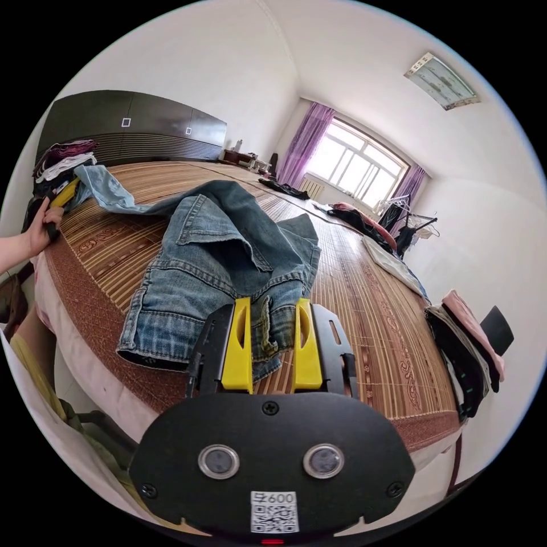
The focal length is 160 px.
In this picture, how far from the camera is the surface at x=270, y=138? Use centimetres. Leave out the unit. 334.0
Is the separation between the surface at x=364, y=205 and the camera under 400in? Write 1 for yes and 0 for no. 1
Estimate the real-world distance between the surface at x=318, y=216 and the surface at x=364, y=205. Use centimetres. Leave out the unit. 451.1
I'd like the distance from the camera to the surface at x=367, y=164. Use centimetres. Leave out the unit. 373.3
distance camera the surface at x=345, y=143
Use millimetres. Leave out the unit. 3564
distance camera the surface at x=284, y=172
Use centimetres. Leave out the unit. 428.8
